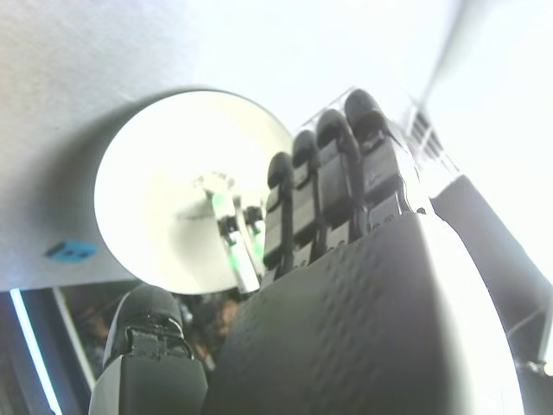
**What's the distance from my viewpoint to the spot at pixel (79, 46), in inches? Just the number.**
6.0

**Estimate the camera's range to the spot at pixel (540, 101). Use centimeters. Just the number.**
35.0

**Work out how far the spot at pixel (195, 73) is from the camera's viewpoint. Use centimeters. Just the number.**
21.1

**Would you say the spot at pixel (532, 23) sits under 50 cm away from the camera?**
Yes

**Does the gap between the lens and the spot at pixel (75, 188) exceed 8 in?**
Yes

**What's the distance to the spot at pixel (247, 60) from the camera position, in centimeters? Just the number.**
22.9

